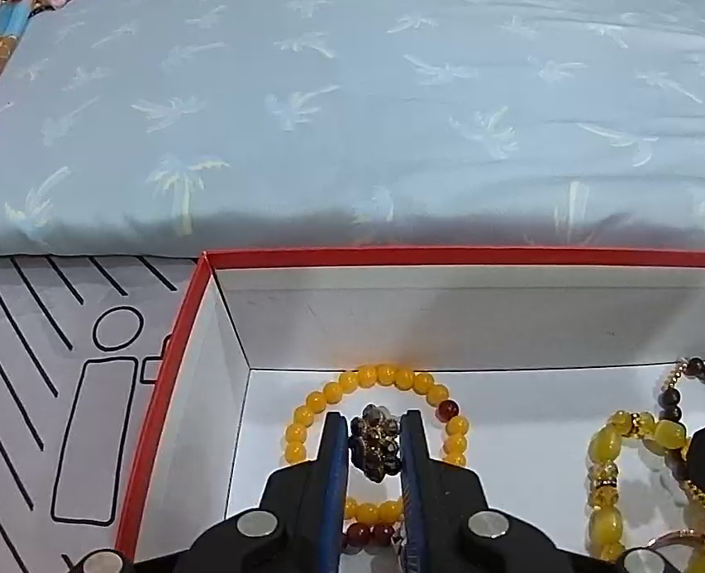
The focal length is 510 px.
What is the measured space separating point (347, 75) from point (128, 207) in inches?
6.10

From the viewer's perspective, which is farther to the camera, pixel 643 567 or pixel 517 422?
pixel 517 422

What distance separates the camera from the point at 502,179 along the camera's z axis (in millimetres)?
219

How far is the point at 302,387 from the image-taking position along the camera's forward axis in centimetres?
19.2

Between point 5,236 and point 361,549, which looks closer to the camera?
point 361,549

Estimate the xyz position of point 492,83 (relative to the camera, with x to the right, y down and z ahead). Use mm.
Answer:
(85, -124, 286)

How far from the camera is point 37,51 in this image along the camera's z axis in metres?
0.397

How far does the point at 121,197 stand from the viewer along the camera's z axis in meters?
0.225

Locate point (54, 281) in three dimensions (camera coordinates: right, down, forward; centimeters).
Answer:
(-15.8, -0.3, 23.8)

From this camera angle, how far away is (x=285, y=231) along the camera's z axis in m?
0.211

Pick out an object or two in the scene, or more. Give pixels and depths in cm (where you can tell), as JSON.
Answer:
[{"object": "yellow bead bracelet", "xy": [372, 378]}, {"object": "red-rimmed white box", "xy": [504, 258], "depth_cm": 15.1}, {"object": "pale blue quilt", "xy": [372, 88], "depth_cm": 28.2}]

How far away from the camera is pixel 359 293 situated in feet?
0.537

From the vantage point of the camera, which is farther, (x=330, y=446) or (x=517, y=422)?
(x=517, y=422)

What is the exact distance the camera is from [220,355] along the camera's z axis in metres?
0.166

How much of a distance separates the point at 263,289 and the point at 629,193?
17.0 cm

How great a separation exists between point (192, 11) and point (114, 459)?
15.78 inches

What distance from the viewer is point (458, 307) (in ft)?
0.547

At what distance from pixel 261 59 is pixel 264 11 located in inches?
4.55
